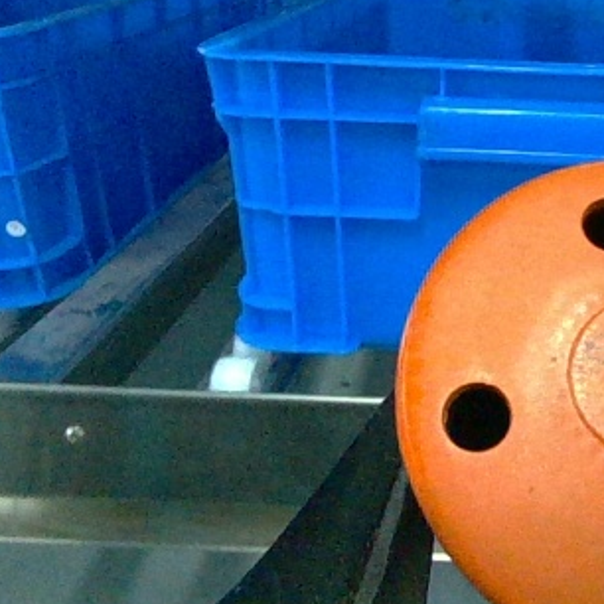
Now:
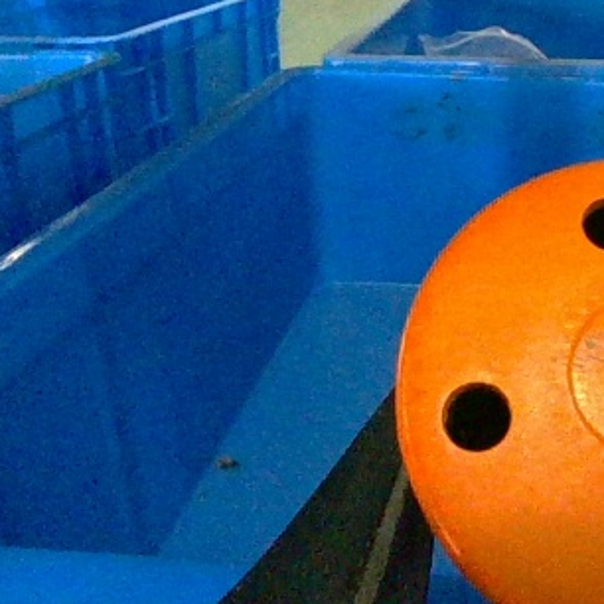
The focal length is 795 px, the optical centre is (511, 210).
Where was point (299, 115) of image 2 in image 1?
[376, 2]
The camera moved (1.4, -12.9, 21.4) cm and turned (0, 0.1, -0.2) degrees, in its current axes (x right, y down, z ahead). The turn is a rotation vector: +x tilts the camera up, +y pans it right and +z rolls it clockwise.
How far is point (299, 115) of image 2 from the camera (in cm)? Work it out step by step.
Match in image 1: (376, 2)
Lens distortion: small
Corrected for the turn = (376, 2) rotated by (0, -0.1, 0.2) degrees = (375, 1)
Shift in y = 1 − 115 = -114 px
Pixels from centre = 1 − 210 = -209 px
Depth = (focal length × move down − pixels from centre × move ahead) ÷ shift = (795 × (-12.9) − (-209) × 21.4) ÷ (-114) = (-10255.5 − (-4472.6)) ÷ (-114) = -5782.9 ÷ (-114) = 50.7 cm
